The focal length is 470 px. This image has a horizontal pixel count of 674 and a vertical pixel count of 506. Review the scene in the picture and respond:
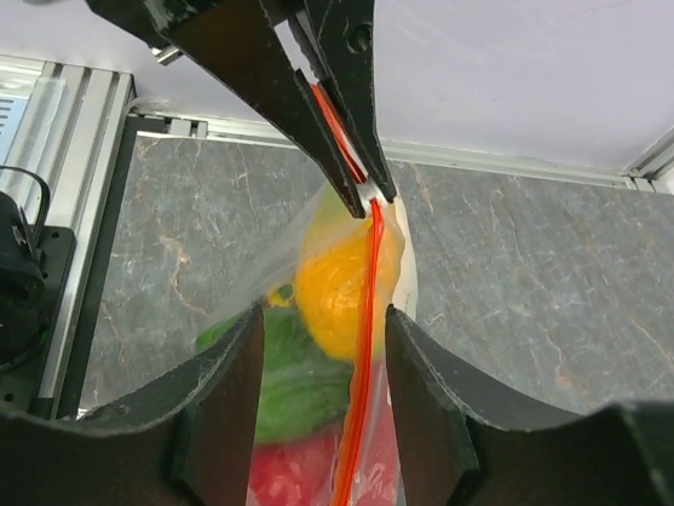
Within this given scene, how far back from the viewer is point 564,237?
22.34 inches

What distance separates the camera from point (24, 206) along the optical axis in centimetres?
42.3

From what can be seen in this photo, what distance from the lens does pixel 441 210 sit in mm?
544

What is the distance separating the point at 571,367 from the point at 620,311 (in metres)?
0.11

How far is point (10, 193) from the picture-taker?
0.42 m

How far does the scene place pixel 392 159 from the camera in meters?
0.57

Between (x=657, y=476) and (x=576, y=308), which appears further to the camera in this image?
(x=576, y=308)

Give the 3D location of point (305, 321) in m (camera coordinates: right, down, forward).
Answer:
(-0.015, 0.034, 0.233)

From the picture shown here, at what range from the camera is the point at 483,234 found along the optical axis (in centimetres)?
53.9

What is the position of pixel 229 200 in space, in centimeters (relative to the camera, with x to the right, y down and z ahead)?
(-11.0, -5.4, 48.3)

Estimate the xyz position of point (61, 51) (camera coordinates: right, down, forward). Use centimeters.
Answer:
(-30.1, -22.0, 50.8)

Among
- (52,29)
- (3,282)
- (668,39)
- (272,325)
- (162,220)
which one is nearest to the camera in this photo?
(272,325)

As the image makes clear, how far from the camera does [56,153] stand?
461mm

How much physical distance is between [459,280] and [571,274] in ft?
0.48

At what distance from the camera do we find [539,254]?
0.55 m

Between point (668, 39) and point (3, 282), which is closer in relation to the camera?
point (3, 282)

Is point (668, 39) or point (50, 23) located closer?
point (50, 23)

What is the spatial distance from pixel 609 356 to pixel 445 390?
1.634 feet

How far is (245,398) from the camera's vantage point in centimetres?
11.2

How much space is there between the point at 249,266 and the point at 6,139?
0.27 metres

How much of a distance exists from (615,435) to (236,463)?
0.08m

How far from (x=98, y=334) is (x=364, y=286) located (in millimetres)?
289

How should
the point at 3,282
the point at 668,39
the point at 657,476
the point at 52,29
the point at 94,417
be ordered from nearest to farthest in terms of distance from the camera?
1. the point at 657,476
2. the point at 94,417
3. the point at 3,282
4. the point at 52,29
5. the point at 668,39
